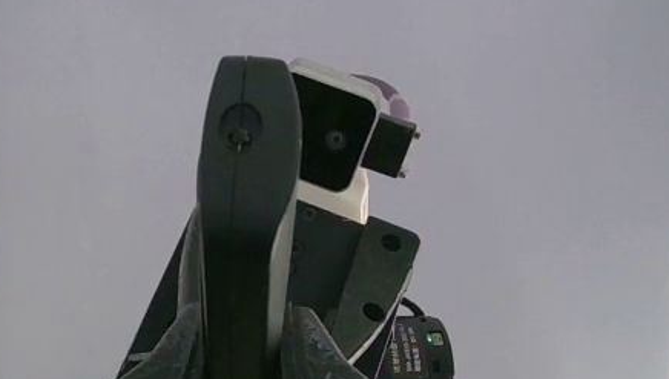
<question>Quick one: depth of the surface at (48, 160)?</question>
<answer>Looks like 78.3 centimetres.</answer>
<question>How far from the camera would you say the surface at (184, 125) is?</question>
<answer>Looks like 81.3 centimetres.</answer>
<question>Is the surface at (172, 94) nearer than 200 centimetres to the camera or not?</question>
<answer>yes</answer>
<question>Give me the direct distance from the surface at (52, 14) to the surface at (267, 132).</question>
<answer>About 79.3 centimetres, straight-line.</answer>
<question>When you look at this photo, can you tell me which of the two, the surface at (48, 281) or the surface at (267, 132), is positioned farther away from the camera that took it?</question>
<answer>The farther one is the surface at (48, 281).</answer>
